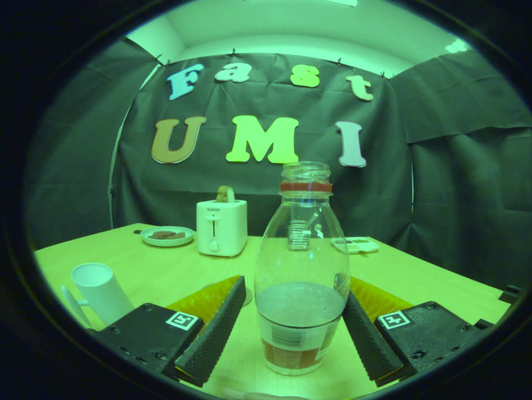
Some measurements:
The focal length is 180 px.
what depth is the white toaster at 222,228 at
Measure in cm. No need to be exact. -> 47
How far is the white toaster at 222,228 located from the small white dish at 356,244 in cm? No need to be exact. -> 42
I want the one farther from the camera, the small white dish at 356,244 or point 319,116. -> point 319,116
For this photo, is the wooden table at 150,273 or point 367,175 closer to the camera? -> wooden table at 150,273
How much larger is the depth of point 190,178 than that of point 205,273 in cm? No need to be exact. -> 46
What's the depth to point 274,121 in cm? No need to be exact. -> 85
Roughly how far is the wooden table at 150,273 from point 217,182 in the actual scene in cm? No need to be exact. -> 57
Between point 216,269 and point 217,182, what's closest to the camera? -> point 216,269
